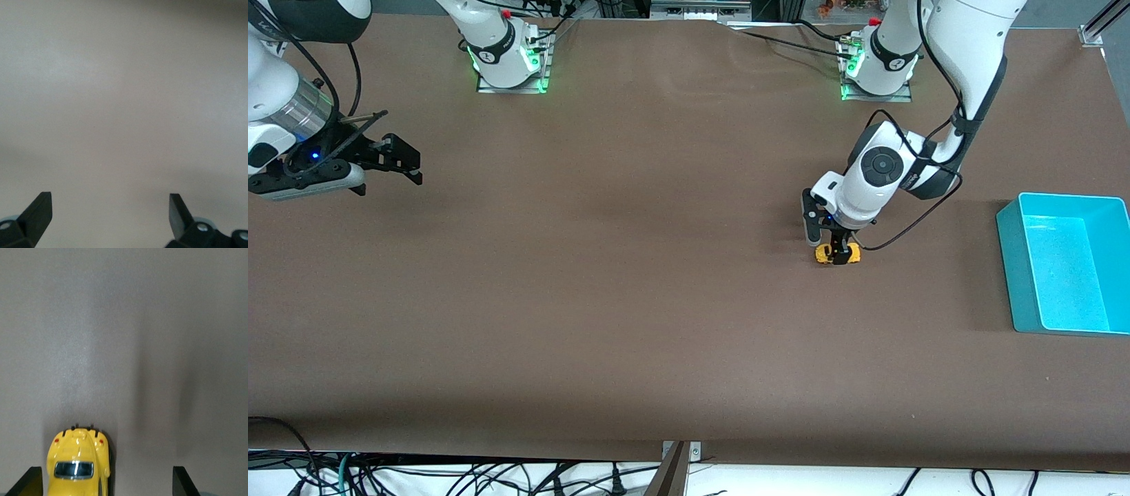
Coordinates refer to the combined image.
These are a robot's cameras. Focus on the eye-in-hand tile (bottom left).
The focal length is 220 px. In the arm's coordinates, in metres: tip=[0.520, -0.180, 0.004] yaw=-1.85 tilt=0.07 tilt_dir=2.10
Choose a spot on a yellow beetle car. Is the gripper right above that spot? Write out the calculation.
Yellow beetle car: pixel (79, 475)
Where the gripper would land: (108, 470)
Offset right in the picture ≈ -0.017 m
Offset up in the picture ≈ 0.008 m (measured in the arm's xy plane; from this camera angle, the point appears below the landing spot)
Picture right, in the arm's axes = (cos(yaw), sin(yaw)) = (cos(-1.85), sin(-1.85)) = (-0.276, -0.961)
Picture up, in the arm's axes = (-sin(yaw), cos(yaw)) = (0.961, -0.276)
Move = offset right * picture right + offset up * picture up = -0.017 * (-0.276, -0.961) + 0.008 * (0.961, -0.276) = (0.012, 0.014) m
Target = tip + move = (0.520, -0.180) + (0.012, 0.014) = (0.532, -0.166) m
Length of the move = sqrt(0.012^2 + 0.014^2) = 0.018 m
Lined up (within 0.02 m)? 0.018 < 0.02, so yes
